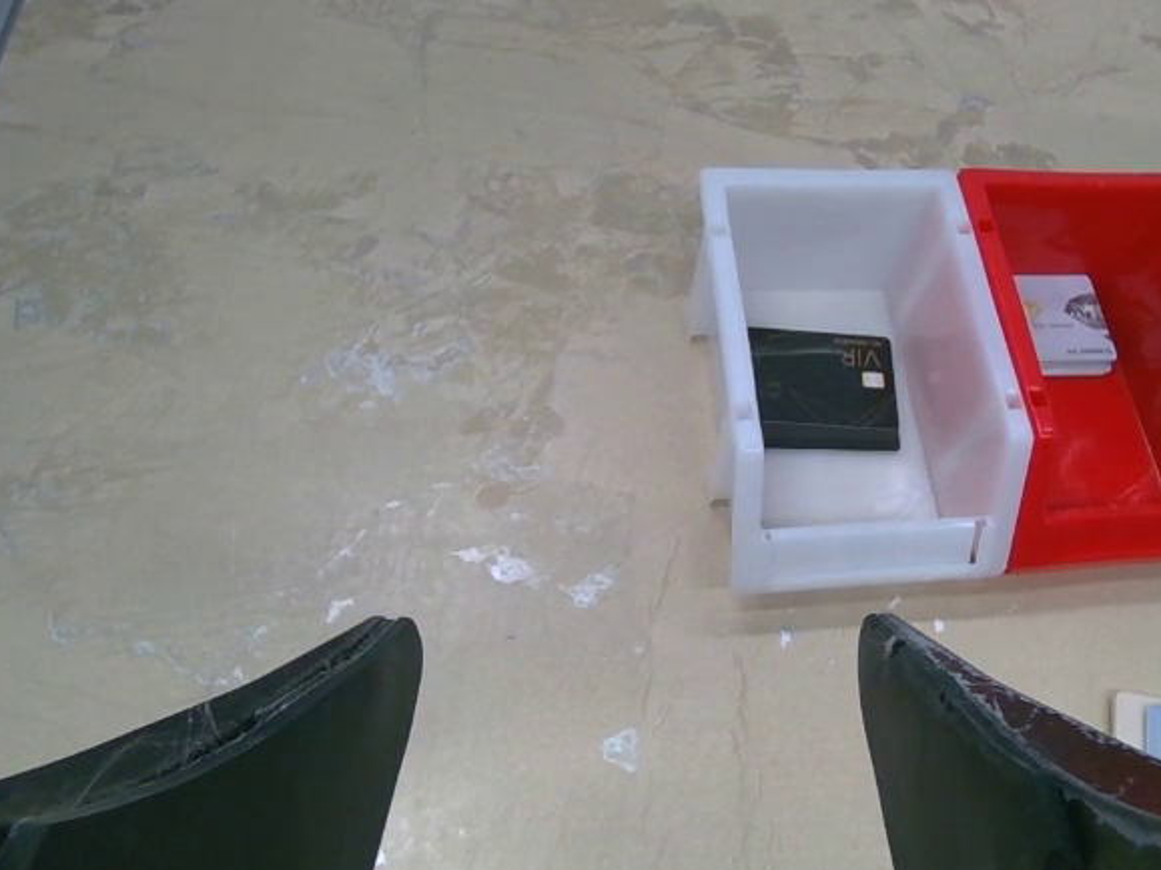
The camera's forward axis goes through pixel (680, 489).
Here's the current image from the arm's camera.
Using a camera-centered coordinate system with x right, y forward, z up, where is the black card, in centimetres?
=> (7.1, 42.8, 5.8)
